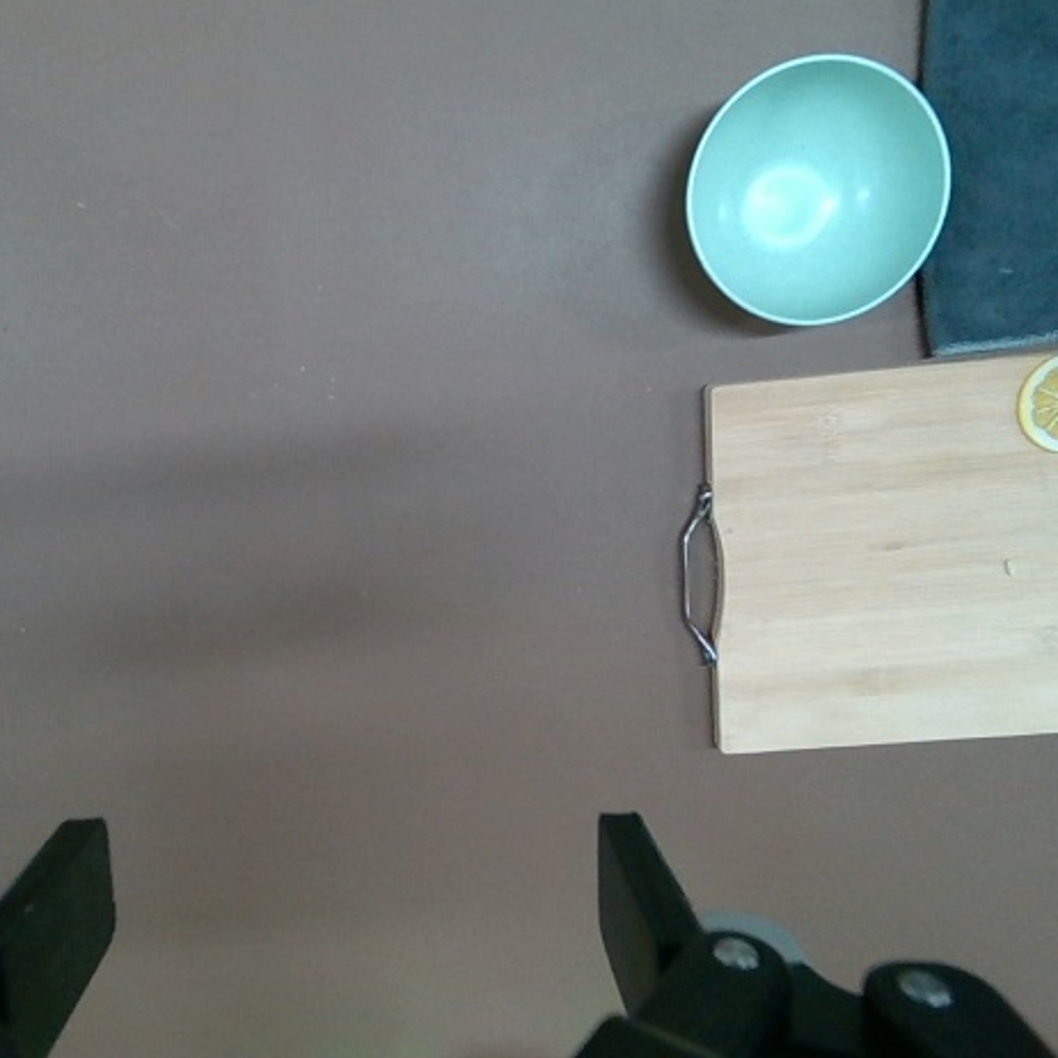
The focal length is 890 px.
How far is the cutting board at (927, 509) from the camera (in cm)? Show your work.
Real span ~ 23.5 cm
Opposite edges: (919, 365), (940, 737)
Span in the image = sqrt((940 - 919)**2 + (737 - 365)**2) = 373 px
Depth = focal length * real span / span in the image = 890 * 23.5 / 373 = 56.1 cm
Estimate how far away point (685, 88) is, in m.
0.496
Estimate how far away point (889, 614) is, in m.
0.540
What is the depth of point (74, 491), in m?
0.568
